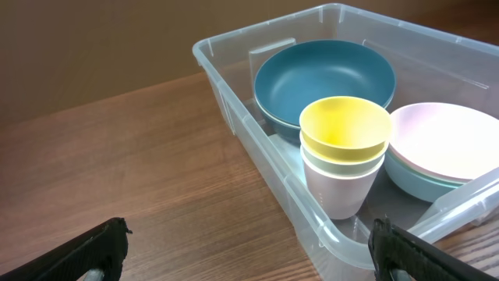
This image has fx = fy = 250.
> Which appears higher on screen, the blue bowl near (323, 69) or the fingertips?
the blue bowl near (323, 69)
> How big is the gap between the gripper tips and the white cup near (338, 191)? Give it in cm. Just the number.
15.8
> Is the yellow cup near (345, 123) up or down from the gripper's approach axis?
down
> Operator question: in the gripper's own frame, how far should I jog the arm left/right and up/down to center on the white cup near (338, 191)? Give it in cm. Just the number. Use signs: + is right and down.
8.1, 7.0
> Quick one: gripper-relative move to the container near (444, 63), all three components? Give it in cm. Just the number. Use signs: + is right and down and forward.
23.4, -2.3, 24.0
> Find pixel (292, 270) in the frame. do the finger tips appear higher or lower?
higher
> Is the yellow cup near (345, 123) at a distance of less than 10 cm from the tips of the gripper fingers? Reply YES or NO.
NO
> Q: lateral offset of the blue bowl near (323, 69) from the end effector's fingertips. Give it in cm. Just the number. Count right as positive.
12.4
